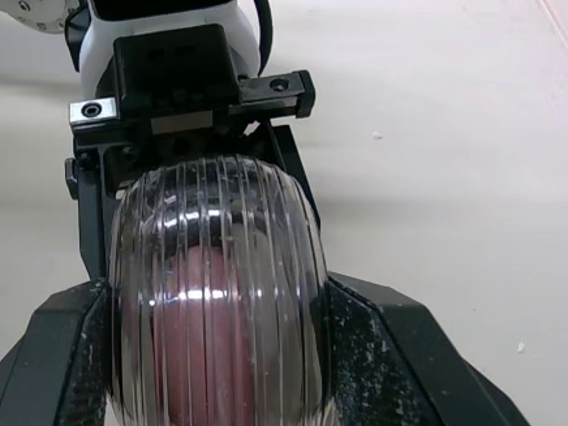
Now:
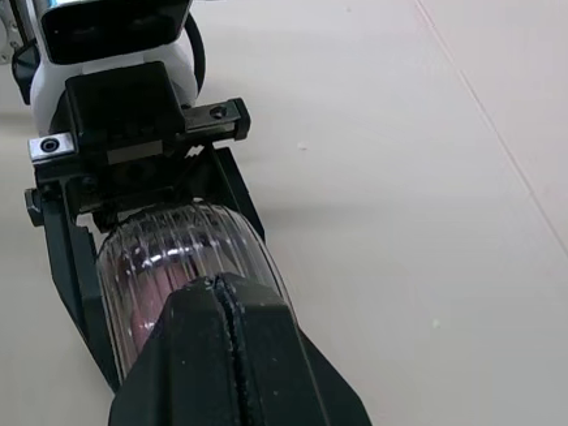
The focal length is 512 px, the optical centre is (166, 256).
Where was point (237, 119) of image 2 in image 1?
[300, 93]
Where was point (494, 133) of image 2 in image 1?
out of view
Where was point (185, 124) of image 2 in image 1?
[240, 95]
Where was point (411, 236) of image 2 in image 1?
[494, 242]
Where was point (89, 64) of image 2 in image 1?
[140, 22]
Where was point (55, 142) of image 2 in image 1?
[97, 107]
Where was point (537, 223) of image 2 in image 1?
out of view
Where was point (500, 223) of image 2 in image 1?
out of view
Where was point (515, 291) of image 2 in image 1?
out of view
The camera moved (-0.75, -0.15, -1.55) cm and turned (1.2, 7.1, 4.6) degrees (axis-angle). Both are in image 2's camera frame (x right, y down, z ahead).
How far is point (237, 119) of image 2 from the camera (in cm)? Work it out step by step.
Same point in image 1: (300, 93)
Lens distortion: small
With the camera's turn undone = (300, 93) rotated by (-1.2, -7.1, -4.6) degrees = (221, 101)
Shift in y = 101 - 119 = -18 px
Pixels from centre = 101 - 256 = -155 px
Depth = (focal length * move down - pixels from centre * move ahead) / shift = (512 * (-0.15) - (-155) * (-1.55)) / (-18) = (-76.8 - 240.25) / (-18) = -317.05 / (-18) = 17.6 cm
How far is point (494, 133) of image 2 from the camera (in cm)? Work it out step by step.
Same point in image 1: out of view, so can't triangulate
Depth by eye: about 28.9 cm
